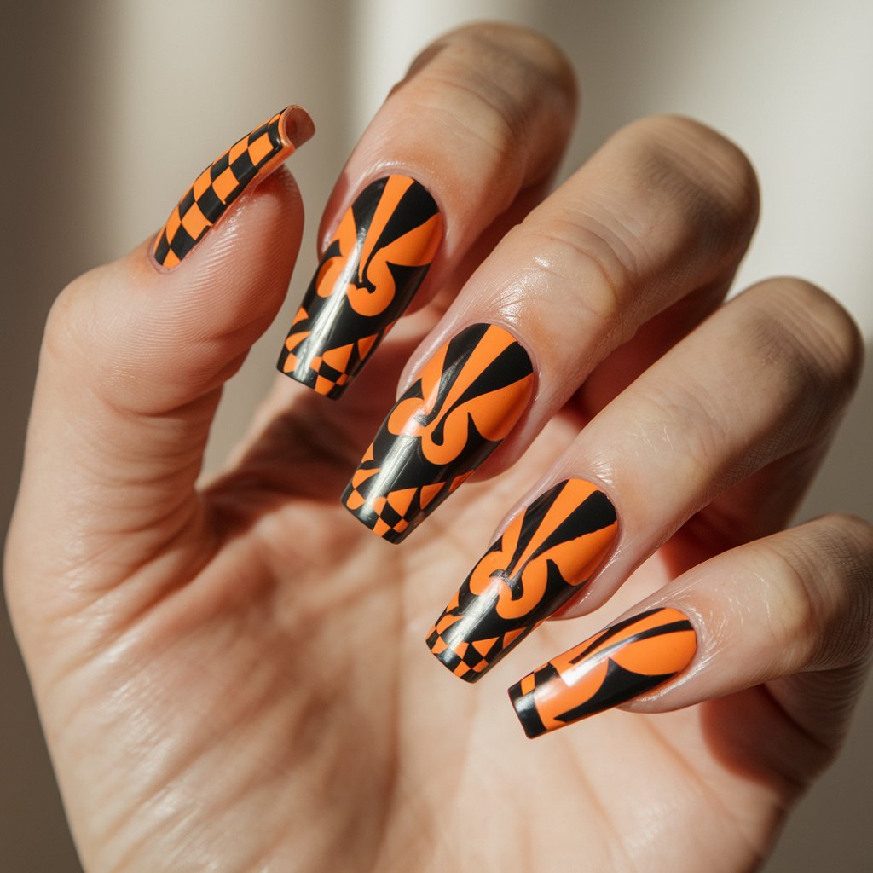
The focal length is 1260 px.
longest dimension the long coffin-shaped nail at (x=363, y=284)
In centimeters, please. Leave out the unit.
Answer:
3
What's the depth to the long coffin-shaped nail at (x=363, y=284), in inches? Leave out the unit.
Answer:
6
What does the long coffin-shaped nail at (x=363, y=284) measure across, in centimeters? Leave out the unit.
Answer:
1
